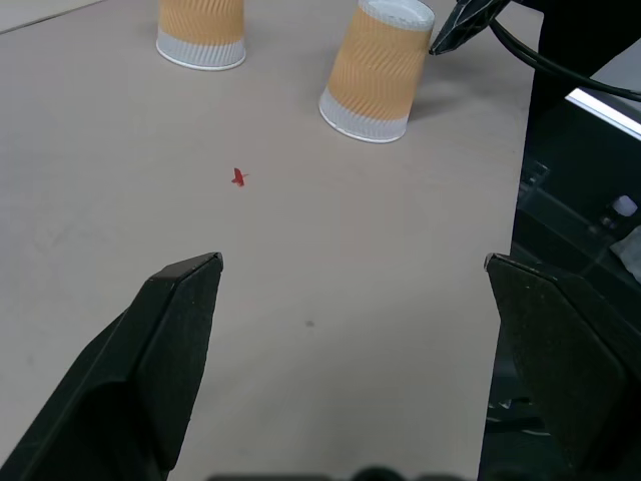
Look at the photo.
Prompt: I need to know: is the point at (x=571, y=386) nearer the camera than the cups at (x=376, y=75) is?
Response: yep

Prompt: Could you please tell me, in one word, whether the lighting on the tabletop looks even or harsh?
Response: Even

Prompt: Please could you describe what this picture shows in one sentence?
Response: A dark gripper is open above a pale tabletop that has a small red mark on it, with two upside-down orange-tan and white ridged cups near the top of the view and a black cable at the upper right.

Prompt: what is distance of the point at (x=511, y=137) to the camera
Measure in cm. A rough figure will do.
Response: ~33 cm

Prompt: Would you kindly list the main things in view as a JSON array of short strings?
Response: ["two upside-down ridged paper cups", "pale tabletop", "small red mark", "dark gripper jaws", "black cable"]

